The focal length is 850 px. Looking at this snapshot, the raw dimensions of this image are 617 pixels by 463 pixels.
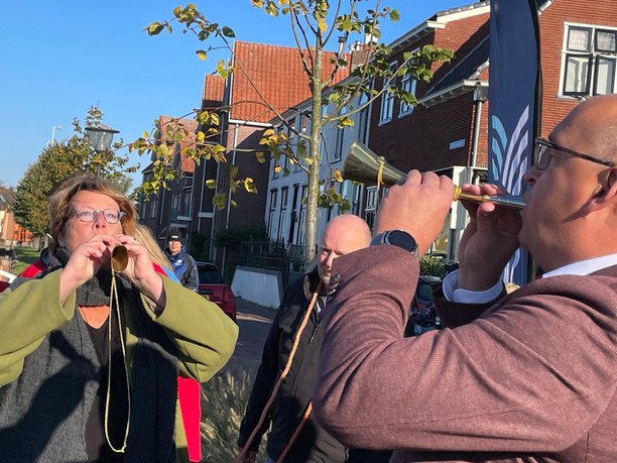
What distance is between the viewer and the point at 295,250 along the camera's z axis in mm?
32299

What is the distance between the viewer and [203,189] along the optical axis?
52.9 m

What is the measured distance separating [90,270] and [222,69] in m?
5.22

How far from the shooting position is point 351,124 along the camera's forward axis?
823 cm

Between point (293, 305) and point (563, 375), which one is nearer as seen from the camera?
point (563, 375)

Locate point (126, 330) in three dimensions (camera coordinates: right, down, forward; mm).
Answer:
(-643, 349, 2998)

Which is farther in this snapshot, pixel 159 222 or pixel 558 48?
pixel 159 222

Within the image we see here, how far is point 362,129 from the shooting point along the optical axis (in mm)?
29830

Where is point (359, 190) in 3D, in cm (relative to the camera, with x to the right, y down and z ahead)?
(158, -128, 2628)

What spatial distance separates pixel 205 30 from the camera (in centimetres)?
798

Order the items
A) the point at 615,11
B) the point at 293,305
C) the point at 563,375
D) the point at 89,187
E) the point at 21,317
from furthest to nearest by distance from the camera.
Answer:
1. the point at 615,11
2. the point at 293,305
3. the point at 89,187
4. the point at 21,317
5. the point at 563,375

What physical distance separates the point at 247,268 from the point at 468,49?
599 inches

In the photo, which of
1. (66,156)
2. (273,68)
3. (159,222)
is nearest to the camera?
(66,156)

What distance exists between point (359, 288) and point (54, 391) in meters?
1.66

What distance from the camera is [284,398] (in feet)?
12.6

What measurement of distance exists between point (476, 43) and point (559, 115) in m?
4.45

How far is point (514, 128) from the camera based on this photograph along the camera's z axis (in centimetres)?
422

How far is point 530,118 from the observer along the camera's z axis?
399 centimetres

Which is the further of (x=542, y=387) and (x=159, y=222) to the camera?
(x=159, y=222)

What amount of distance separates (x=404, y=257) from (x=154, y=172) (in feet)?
22.7

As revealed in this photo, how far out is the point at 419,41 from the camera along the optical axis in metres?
25.0

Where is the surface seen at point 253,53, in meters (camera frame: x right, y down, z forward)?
(-2.93, -9.45, 44.98)

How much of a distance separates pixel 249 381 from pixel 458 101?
1547 centimetres
